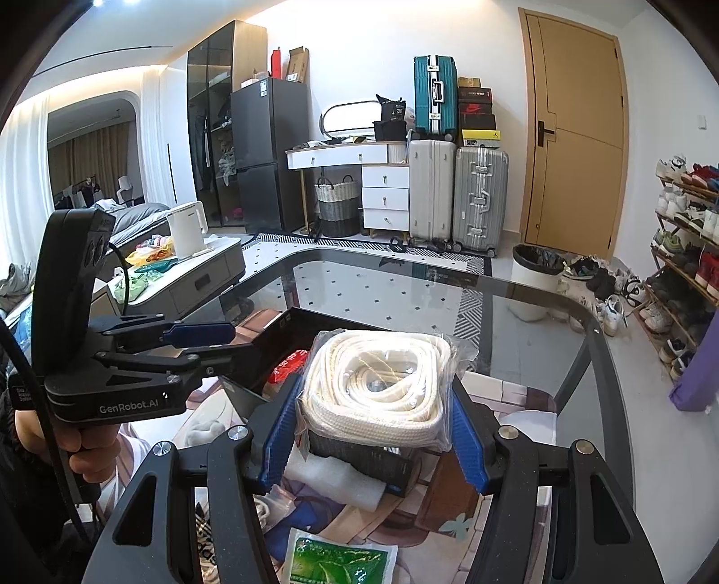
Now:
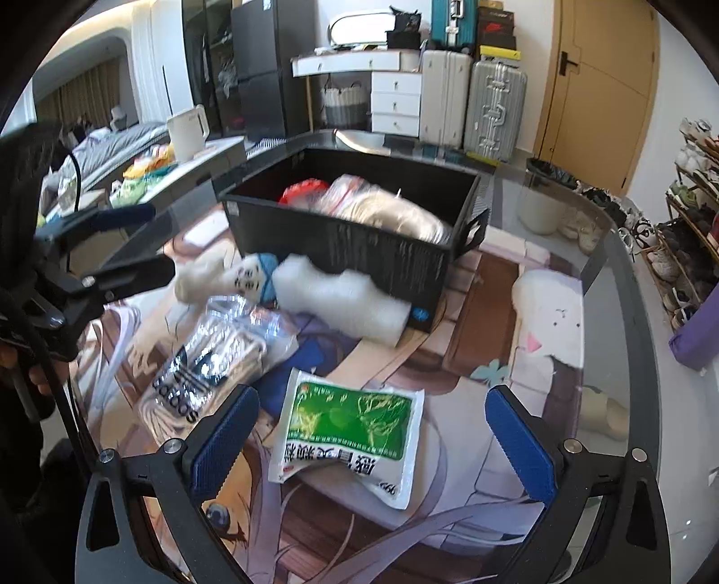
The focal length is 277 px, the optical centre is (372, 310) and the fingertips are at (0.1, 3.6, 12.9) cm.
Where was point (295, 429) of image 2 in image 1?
[296, 574]
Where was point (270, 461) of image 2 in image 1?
out of view
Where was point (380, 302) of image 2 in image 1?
[359, 483]
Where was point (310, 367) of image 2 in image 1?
[306, 525]
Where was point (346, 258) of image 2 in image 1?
[329, 449]
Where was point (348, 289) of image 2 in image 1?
[331, 477]
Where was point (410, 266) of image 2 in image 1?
[382, 463]
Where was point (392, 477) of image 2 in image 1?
out of view
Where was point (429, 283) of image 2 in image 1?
[398, 473]
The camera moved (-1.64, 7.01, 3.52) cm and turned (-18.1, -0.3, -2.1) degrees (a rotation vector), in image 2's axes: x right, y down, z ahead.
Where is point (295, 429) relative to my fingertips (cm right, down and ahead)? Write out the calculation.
In image 1: (296, 574)
Lens distortion: too large to triangulate
Estimated depth ~ 13.2 cm
Right of the camera ~ -4.1 cm
Down from the camera ~ 6.2 cm
From the fingertips = (right, down, depth) - fingertips = (-4.1, 6.2, 13.2) - (0.1, 3.6, 12.9) = (-4.2, 2.6, 0.3) cm
Between the fingers? no
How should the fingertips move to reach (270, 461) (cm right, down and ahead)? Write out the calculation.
In image 1: out of view, so can't triangulate
Estimated depth ~ 12.2 cm
Right of the camera ~ -5.3 cm
Down from the camera ~ 7.9 cm
From the fingertips = (right, down, depth) - fingertips = (-5.3, 7.9, 12.2) - (0.1, 3.6, 12.9) = (-5.4, 4.3, -0.7) cm
Between the fingers? no
